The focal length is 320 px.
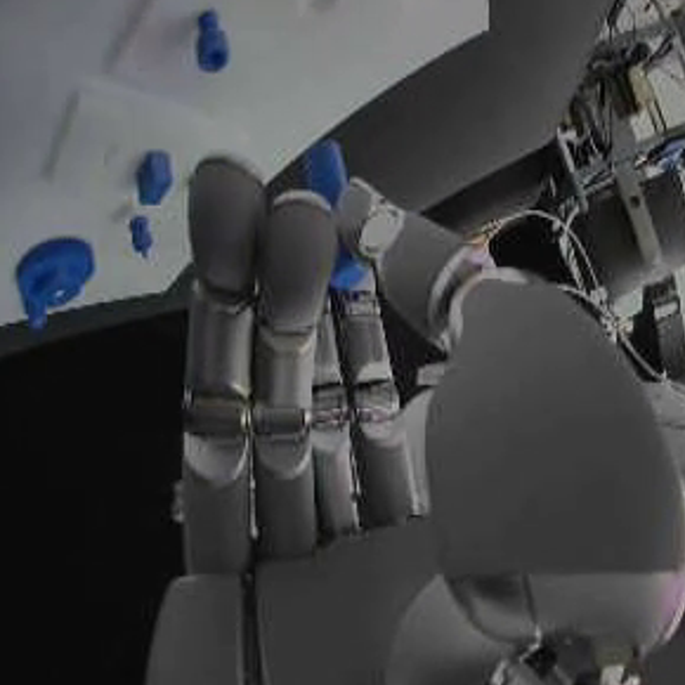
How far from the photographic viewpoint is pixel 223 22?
0.348 ft

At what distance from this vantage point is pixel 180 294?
1.353ft

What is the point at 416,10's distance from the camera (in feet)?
0.447

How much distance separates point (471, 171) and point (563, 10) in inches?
13.13

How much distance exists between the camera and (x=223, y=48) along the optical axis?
10.1cm

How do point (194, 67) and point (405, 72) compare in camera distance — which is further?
point (405, 72)

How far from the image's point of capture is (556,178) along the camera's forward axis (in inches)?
42.27

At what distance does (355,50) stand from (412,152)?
0.633 ft

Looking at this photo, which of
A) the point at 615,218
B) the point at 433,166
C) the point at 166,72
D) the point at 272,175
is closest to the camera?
the point at 166,72

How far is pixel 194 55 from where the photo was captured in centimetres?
11.5

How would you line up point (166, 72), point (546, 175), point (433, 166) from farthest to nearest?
point (546, 175) → point (433, 166) → point (166, 72)

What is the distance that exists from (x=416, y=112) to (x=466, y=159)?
202 millimetres

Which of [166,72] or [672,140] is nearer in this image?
[166,72]

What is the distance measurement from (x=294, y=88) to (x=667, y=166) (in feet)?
5.312

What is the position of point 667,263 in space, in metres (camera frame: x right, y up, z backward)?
(1.206, 0.247, -0.763)

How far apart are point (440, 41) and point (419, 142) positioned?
0.484 ft

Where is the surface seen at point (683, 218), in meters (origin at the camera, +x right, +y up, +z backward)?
(1.217, 0.377, -0.671)

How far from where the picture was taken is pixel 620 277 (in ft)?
2.958

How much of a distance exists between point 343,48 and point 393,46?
3.4cm

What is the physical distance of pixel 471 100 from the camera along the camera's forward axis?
256 millimetres

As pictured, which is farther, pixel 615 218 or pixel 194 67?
pixel 615 218

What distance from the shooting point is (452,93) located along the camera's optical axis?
0.236 m

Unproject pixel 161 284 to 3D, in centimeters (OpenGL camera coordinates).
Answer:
(-20.4, 4.9, -33.1)
